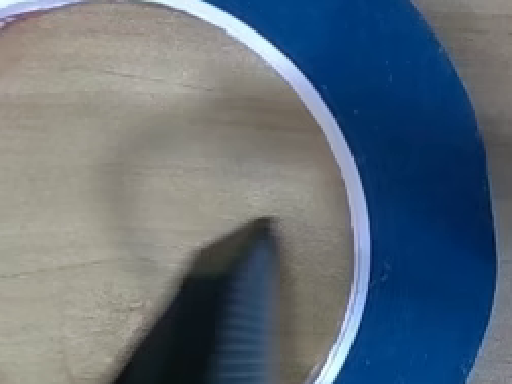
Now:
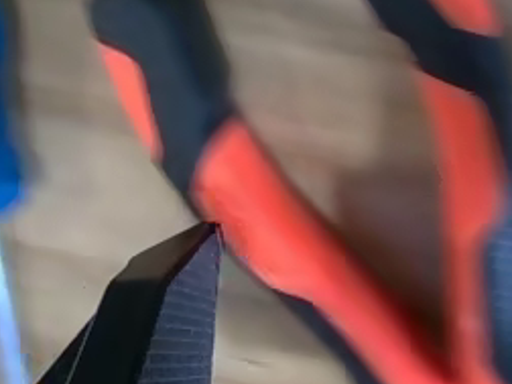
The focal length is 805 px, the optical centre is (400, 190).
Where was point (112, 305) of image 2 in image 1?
on the gripper
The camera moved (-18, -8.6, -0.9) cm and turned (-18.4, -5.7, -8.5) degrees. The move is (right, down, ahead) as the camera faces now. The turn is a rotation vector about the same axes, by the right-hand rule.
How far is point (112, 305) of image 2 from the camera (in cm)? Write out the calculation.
Same point in image 1: it moves with the camera, so can't triangulate
Estimated depth ≈ 9.8 cm
